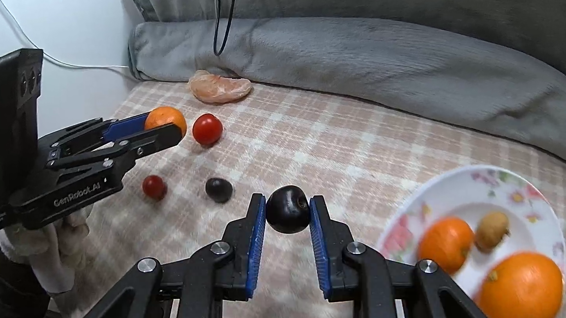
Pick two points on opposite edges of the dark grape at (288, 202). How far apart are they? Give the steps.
True size ~ 2.4 cm
Opposite edges: (288, 185), (288, 234)
Apparent size = 234 - 185 = 49 px
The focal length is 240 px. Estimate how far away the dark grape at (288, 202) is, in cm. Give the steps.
Depth = focal length * true size / apparent size = 240 * 2.4 / 49 = 11.8 cm
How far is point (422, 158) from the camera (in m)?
0.189
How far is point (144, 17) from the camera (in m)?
0.357
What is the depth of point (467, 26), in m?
0.167
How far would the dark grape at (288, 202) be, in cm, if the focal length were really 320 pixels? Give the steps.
Depth = focal length * true size / apparent size = 320 * 2.4 / 49 = 15.7 cm
